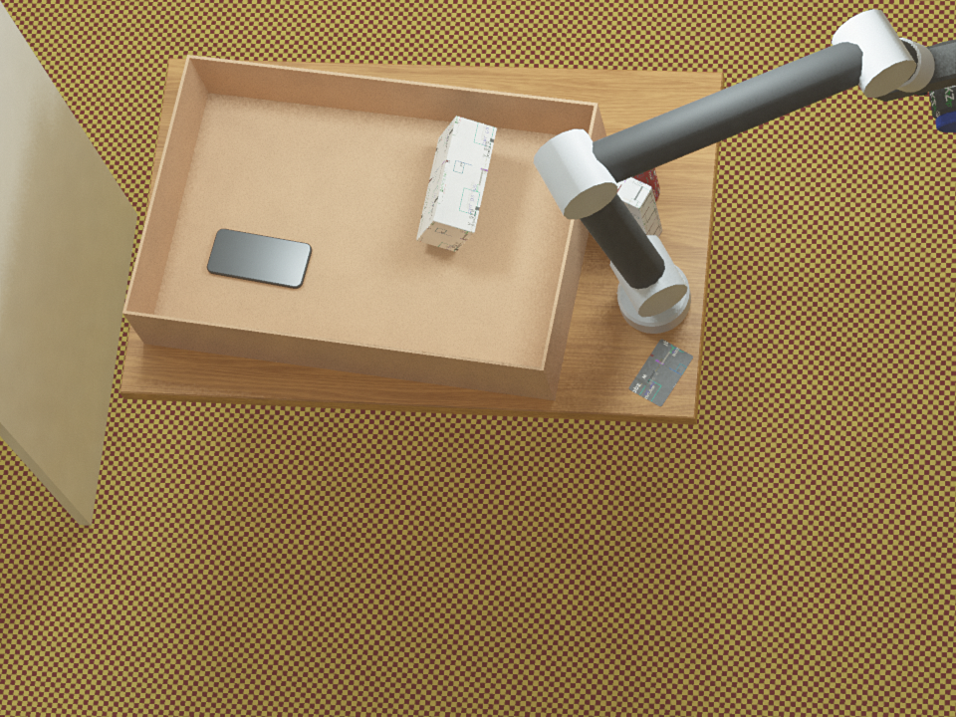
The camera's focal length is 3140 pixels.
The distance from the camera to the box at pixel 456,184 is 14.3 feet.
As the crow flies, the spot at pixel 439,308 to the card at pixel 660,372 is 1.1 feet.
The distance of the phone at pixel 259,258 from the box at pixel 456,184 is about 1.0 feet.
